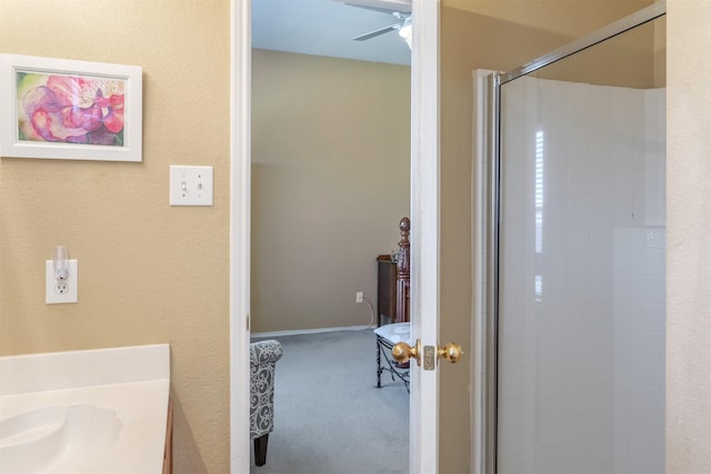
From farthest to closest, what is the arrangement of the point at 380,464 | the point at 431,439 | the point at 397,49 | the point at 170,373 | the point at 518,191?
1. the point at 397,49
2. the point at 380,464
3. the point at 518,191
4. the point at 170,373
5. the point at 431,439

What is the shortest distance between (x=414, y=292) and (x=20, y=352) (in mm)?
1053

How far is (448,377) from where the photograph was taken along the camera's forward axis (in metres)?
1.63

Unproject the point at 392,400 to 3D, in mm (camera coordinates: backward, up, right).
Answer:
(-2906, -1061, 242)

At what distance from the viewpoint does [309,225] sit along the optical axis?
446 cm

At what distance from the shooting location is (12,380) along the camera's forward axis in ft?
3.79

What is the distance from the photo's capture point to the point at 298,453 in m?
2.28

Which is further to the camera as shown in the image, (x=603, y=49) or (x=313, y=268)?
(x=313, y=268)

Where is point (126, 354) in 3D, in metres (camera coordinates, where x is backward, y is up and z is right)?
(-1.25, -0.33, -0.64)

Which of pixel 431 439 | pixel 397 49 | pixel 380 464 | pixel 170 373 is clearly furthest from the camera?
pixel 397 49

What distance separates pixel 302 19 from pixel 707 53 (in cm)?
326

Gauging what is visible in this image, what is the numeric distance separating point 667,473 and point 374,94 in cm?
424

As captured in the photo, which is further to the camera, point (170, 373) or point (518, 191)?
point (518, 191)

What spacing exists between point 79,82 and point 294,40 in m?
3.15

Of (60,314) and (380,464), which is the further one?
(380,464)

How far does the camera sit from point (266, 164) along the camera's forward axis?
4312 mm

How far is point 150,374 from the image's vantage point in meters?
1.27

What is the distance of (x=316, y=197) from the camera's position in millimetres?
4488

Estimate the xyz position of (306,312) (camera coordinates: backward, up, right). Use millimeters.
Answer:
(-4477, -756, -495)

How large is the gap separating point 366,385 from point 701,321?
8.14ft

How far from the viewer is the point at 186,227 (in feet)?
4.31

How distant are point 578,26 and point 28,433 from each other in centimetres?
224

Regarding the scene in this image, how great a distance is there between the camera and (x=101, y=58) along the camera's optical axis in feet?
4.04
